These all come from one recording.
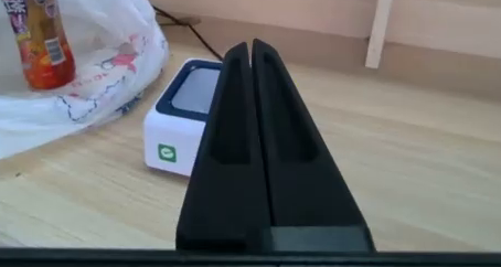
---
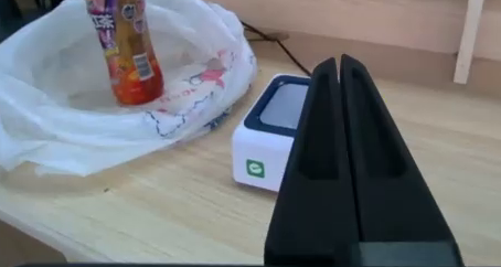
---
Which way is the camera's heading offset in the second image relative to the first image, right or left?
left

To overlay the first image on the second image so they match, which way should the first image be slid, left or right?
right

